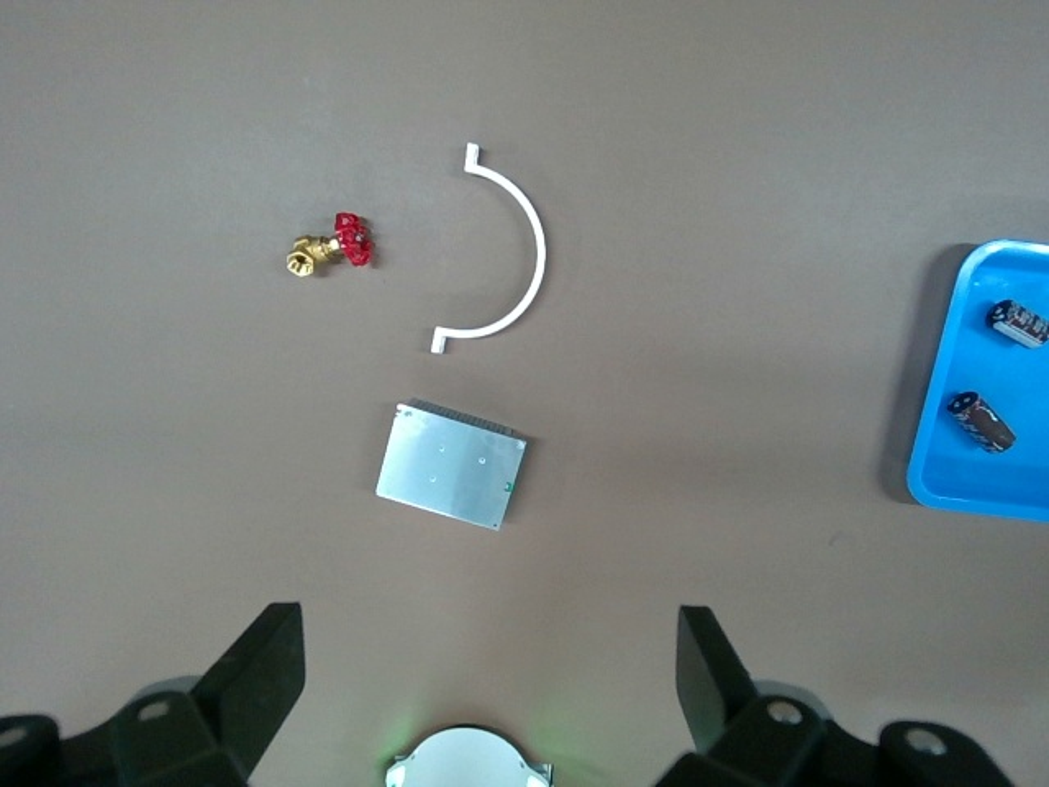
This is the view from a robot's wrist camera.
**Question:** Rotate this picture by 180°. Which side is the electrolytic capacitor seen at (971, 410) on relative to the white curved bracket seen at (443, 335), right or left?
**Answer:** Left.

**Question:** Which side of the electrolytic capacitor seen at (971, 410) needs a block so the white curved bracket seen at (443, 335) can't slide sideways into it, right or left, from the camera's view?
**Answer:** Left.

